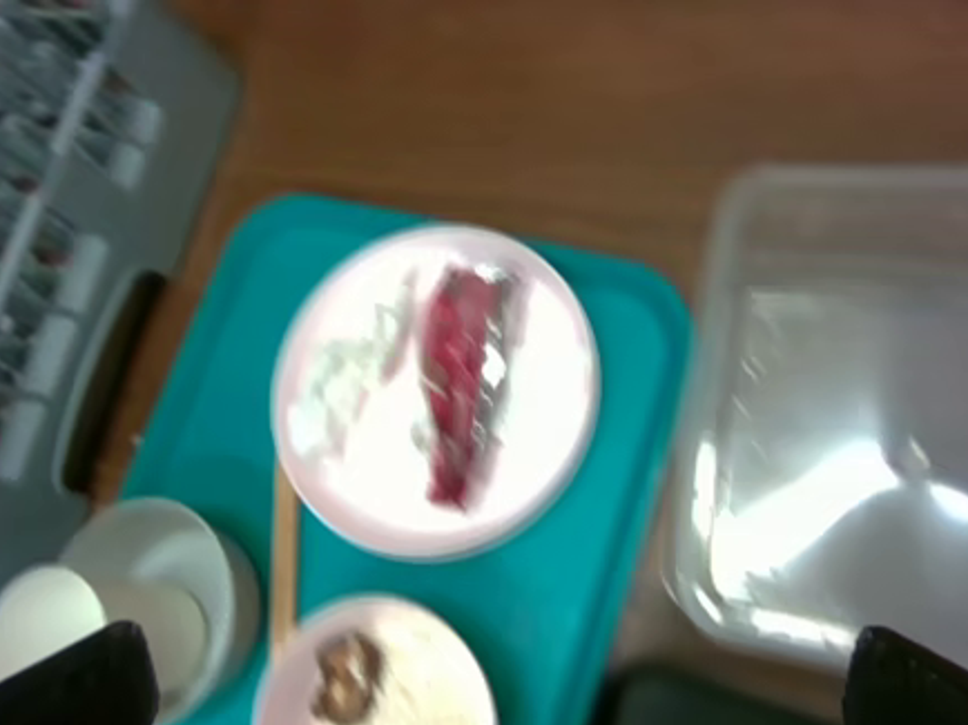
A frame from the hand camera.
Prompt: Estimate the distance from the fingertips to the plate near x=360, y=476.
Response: The distance separating the plate near x=360, y=476 from the fingertips is 12.8 inches.

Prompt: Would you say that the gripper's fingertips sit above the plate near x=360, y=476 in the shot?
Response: No.

